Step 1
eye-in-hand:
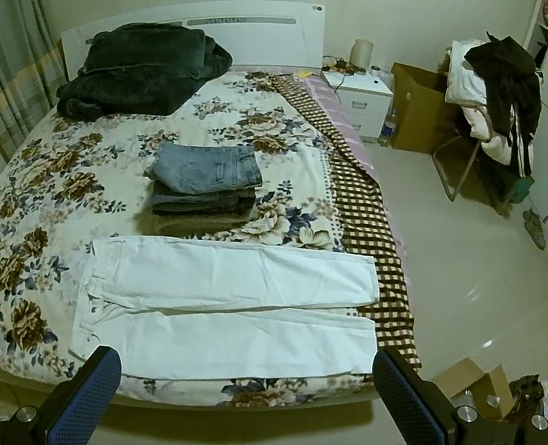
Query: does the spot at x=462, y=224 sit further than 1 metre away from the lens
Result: Yes
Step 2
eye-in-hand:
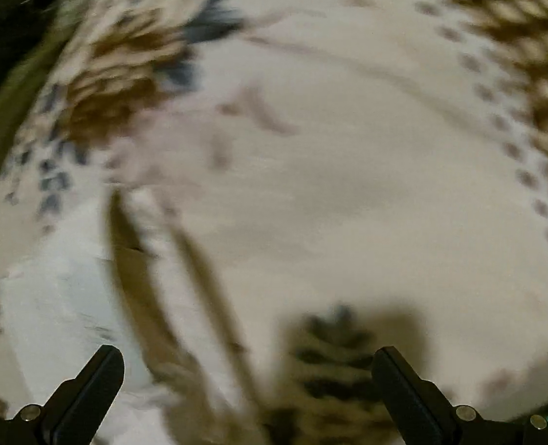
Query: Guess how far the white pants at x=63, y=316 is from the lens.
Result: Maybe 0.27 metres.
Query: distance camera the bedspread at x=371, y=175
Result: About 0.19 metres from the camera.
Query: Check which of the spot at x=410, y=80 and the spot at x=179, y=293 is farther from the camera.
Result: The spot at x=179, y=293 is deeper.
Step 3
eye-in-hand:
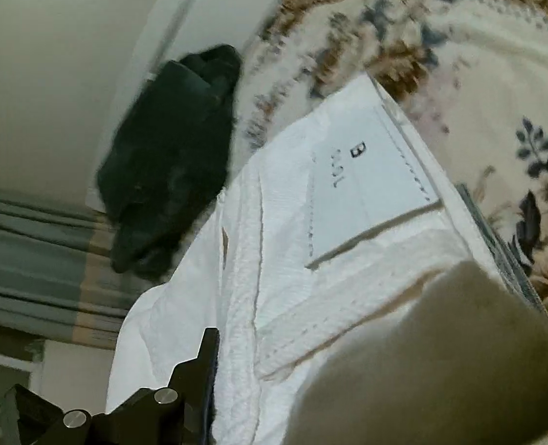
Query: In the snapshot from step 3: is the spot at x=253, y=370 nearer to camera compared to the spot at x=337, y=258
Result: Yes
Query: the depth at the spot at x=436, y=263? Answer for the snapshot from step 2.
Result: The spot at x=436, y=263 sits about 0.17 metres away.
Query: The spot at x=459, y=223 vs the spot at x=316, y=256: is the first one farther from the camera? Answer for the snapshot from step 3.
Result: No
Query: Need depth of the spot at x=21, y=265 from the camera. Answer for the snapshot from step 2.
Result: It's about 0.31 metres away.
